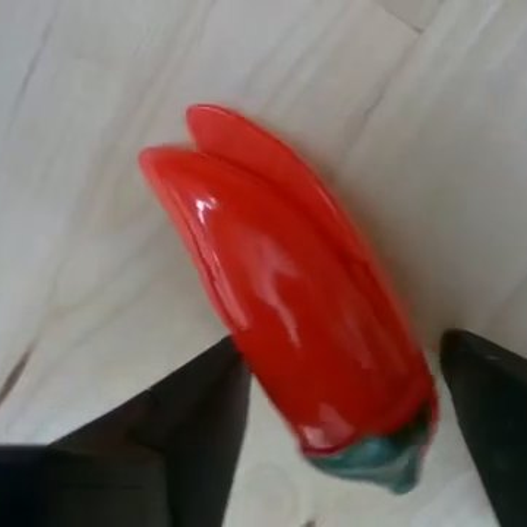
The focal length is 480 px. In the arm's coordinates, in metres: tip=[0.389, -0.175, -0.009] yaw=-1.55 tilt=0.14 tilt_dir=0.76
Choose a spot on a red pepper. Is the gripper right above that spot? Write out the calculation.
Red pepper: pixel (292, 306)
Going straight down, the gripper lands at: (339, 351)
Offset right in the image ≈ -0.008 m
Offset up in the image ≈ 0.018 m
Image right, in the arm's axes = (cos(yaw), sin(yaw)) = (cos(-1.55), sin(-1.55)) = (0.021, -1.000)
Image up, in the arm's axes = (-sin(yaw), cos(yaw)) = (1.000, 0.021)
Move = offset right · image right + offset up · image up = -0.008 · (0.021, -1.000) + 0.018 · (1.000, 0.021) = (0.018, 0.008) m
Goal = tip + move = (0.389, -0.175) + (0.018, 0.008) = (0.407, -0.167) m
Distance to move = √(0.018² + 0.008²) = 0.01970 m
Lined up (within 0.02 m)? 0.01970 < 0.02, so yes
